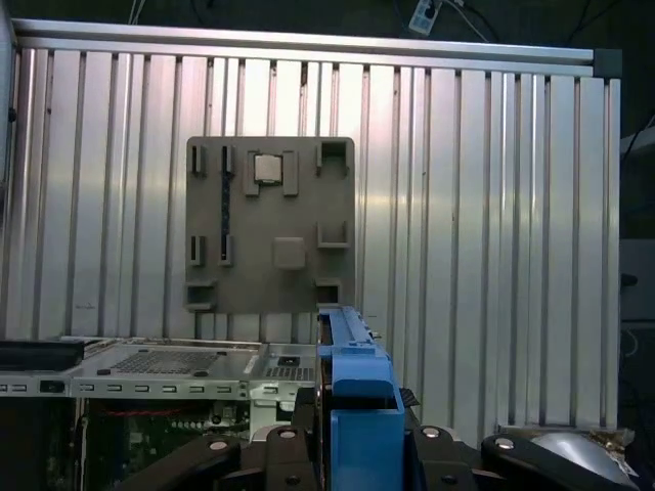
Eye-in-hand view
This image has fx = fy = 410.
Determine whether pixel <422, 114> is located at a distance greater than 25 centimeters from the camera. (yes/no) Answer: yes
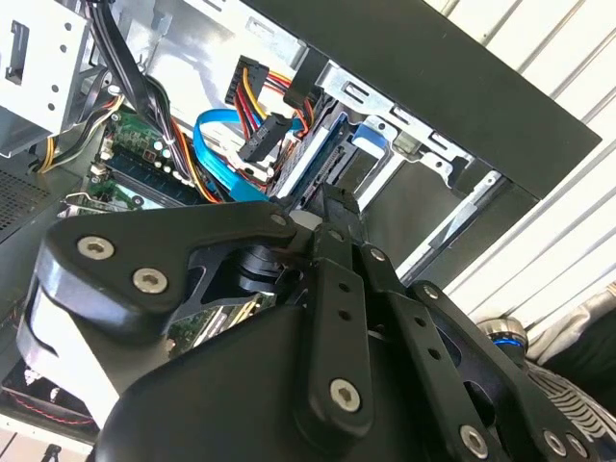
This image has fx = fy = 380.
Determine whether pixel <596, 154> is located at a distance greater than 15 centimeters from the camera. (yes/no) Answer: yes
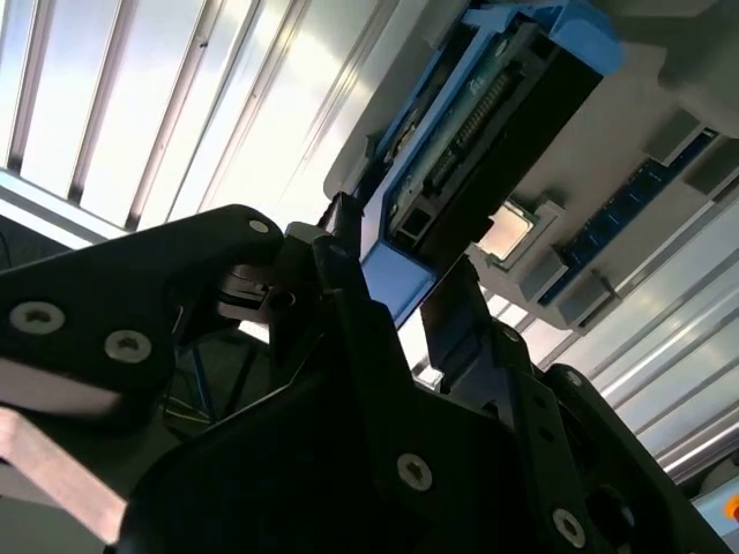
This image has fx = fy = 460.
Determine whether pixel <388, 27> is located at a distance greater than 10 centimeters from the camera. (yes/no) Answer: yes
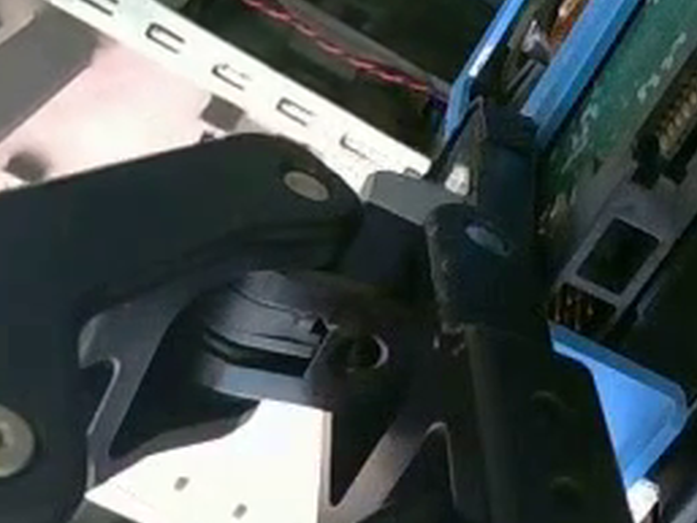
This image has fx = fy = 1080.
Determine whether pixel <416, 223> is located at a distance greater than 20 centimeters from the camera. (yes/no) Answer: no
